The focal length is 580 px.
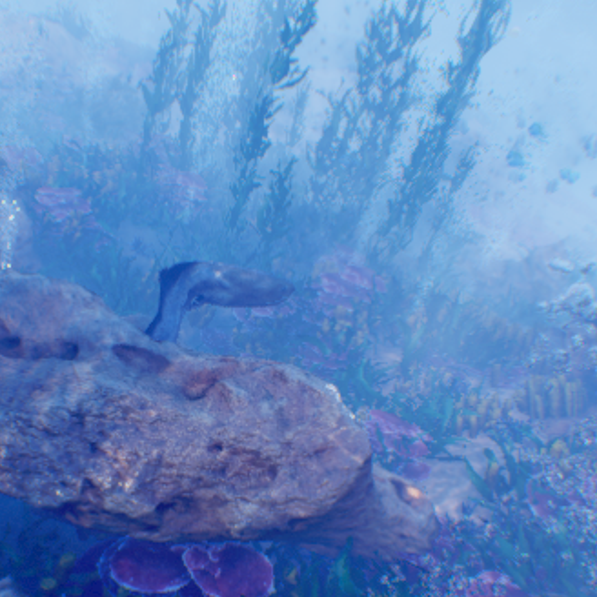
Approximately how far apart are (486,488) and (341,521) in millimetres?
3071

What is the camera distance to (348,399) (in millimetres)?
10964

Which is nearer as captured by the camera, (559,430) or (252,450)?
(252,450)

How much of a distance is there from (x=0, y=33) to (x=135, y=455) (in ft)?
74.5

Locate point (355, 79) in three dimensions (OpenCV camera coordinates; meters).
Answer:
(3.18, -13.49, 40.50)

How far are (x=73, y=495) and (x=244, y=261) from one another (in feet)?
28.9

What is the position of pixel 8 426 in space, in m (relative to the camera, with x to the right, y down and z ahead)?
(-3.01, 1.32, 5.53)

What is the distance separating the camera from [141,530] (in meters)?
5.60

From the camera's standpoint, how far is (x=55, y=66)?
22.9 m

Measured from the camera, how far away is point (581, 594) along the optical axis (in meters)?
6.59

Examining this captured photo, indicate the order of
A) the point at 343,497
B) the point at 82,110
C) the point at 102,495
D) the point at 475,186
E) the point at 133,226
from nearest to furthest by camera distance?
the point at 102,495, the point at 343,497, the point at 133,226, the point at 82,110, the point at 475,186

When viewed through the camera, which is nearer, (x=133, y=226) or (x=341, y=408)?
(x=341, y=408)

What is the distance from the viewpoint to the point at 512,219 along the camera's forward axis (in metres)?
35.7

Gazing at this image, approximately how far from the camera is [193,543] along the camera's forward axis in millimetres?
6095

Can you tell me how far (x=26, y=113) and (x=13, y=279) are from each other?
1506cm

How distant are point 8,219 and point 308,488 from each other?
8649 mm

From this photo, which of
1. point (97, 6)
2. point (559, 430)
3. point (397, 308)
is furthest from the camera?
point (97, 6)

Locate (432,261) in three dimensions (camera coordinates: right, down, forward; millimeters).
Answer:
(4230, -1053, 20550)

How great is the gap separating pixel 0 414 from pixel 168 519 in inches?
81.8

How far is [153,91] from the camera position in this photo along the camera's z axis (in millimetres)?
28374

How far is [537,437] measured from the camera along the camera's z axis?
10.2 meters

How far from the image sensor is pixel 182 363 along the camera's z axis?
6.43 m

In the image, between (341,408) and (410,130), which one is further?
(410,130)
